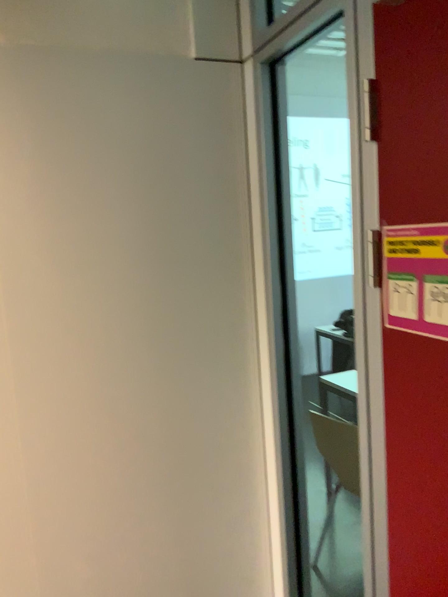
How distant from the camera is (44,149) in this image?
1.32 meters

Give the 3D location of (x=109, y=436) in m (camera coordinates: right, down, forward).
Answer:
(-0.33, 0.42, 1.45)

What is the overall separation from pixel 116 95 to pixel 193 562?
1440mm

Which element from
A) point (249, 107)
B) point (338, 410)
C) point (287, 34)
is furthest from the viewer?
point (338, 410)

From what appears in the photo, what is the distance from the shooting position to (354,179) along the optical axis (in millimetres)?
1068

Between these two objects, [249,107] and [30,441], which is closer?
[30,441]

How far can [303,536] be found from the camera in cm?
164

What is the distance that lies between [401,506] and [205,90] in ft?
3.99

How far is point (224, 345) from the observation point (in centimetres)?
157

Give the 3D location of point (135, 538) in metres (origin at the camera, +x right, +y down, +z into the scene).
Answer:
(-0.27, 0.75, 1.50)

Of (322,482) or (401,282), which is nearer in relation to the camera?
(401,282)

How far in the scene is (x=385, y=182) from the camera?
3.28ft

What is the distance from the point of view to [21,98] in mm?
1294

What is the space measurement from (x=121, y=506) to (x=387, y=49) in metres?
1.37

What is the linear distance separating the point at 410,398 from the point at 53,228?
0.98 metres

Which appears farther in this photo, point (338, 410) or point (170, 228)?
point (338, 410)

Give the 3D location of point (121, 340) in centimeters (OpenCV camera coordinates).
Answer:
(-29, 14, 144)

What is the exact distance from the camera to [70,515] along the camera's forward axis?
1.43 meters

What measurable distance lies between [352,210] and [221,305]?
59 cm

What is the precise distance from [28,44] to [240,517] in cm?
155

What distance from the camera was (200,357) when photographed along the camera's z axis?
1.54 metres

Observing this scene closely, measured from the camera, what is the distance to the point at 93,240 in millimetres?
1388

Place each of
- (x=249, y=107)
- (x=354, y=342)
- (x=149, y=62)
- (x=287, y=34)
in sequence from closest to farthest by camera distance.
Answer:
(x=354, y=342) < (x=287, y=34) < (x=149, y=62) < (x=249, y=107)
